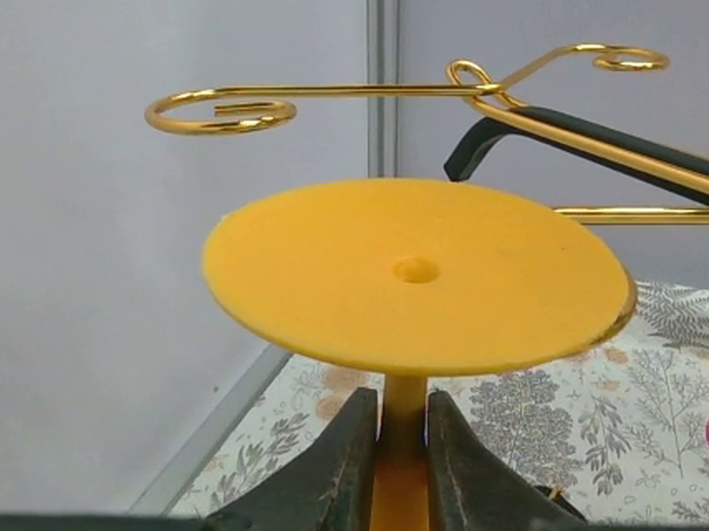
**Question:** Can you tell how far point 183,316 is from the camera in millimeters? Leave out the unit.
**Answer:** 468

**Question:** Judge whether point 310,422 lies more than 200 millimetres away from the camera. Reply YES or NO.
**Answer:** YES

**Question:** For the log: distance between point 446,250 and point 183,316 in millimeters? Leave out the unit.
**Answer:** 379

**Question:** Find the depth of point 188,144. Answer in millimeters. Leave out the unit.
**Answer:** 446

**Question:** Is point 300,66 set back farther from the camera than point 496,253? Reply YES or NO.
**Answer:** YES

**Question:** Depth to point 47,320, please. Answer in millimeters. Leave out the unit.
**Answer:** 351

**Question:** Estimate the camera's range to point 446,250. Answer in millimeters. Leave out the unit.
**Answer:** 118

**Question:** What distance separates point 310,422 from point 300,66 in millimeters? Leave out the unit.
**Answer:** 307

